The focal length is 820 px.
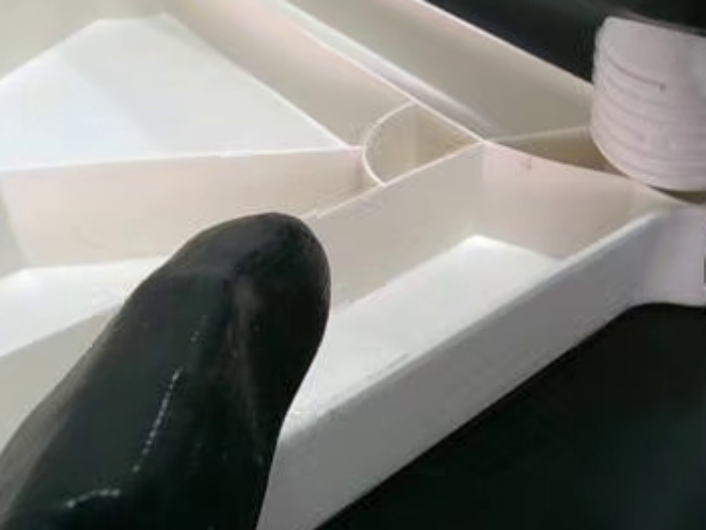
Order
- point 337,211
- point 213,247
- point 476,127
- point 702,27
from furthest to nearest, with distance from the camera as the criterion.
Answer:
point 476,127
point 337,211
point 702,27
point 213,247

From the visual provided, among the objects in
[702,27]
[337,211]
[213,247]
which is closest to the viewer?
[213,247]

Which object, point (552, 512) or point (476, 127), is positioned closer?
point (552, 512)

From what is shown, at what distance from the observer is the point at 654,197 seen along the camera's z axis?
0.20 metres

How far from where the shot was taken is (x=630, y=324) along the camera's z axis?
0.677ft

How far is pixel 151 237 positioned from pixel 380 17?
0.14 meters

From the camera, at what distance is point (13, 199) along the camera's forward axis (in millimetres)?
220

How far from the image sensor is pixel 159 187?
22.5cm

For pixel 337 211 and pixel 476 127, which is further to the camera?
pixel 476 127

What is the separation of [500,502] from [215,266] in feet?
0.38

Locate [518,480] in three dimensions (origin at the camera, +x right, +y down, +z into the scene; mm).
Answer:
(36, 47, 178)

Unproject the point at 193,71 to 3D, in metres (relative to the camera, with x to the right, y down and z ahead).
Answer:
(-0.062, -0.076, 0.321)

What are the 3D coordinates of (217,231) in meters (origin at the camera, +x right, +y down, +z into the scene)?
(-0.015, -0.004, 0.092)

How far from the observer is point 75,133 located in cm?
28.2

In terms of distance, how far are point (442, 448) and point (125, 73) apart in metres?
0.21

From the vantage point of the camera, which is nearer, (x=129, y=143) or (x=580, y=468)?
(x=580, y=468)

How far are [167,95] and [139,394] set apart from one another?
25.5 centimetres

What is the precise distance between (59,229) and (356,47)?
14.5 cm

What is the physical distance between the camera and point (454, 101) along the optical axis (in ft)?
0.93

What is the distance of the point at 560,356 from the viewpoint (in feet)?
0.66

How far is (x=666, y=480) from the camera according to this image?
0.572 ft

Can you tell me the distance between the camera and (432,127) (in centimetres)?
24.1

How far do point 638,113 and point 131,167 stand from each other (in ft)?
0.43
